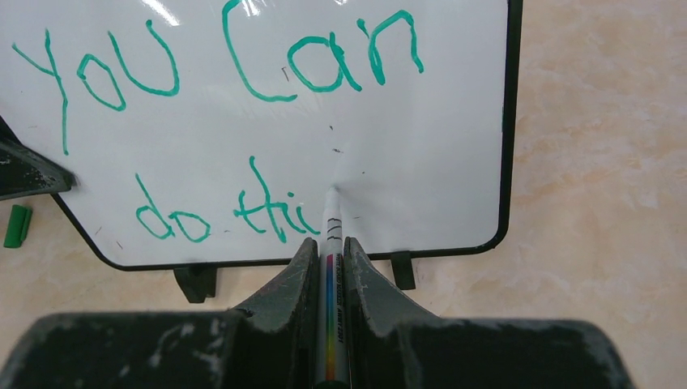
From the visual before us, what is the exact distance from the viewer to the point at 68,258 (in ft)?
1.028

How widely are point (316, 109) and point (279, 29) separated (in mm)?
41

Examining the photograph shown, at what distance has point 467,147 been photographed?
0.181 m

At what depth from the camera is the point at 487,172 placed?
0.187 meters

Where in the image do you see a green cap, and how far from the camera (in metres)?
(16, 226), 0.327 metres

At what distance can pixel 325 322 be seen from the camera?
94 millimetres

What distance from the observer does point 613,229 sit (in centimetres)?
24.0

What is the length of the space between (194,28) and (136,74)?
45mm

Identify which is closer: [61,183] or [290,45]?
[290,45]

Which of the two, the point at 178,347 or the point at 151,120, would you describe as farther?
the point at 151,120

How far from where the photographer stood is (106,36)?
17.6 centimetres

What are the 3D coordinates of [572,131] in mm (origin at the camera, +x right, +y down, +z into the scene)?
(178, -51, 271)

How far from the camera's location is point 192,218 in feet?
0.778

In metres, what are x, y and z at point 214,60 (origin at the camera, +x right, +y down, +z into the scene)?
(-0.065, -0.068, 0.174)

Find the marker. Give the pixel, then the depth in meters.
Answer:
[332,223], 0.161 meters

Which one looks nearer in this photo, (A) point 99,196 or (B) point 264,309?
(B) point 264,309

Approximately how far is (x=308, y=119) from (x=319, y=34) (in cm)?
4.2

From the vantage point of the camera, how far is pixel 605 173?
255 mm

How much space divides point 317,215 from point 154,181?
108 millimetres
